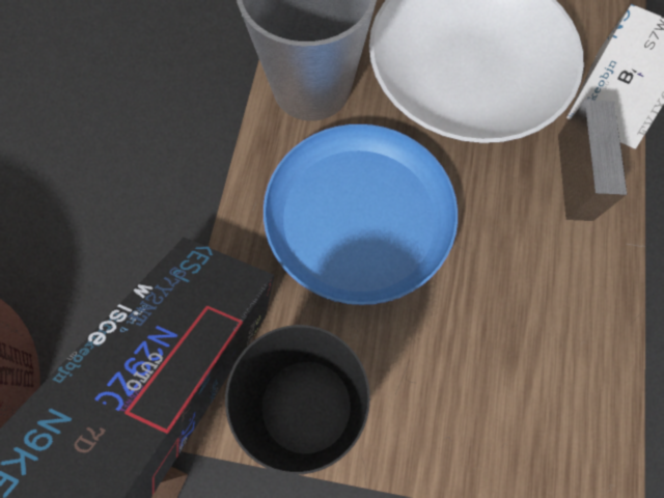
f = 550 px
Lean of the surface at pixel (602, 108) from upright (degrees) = 90
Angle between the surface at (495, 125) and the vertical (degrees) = 58
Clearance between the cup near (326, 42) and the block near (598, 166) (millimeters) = 153
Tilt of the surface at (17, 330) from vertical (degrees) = 3
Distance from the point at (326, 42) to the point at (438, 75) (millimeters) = 138
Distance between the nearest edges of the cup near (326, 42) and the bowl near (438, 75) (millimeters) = 10
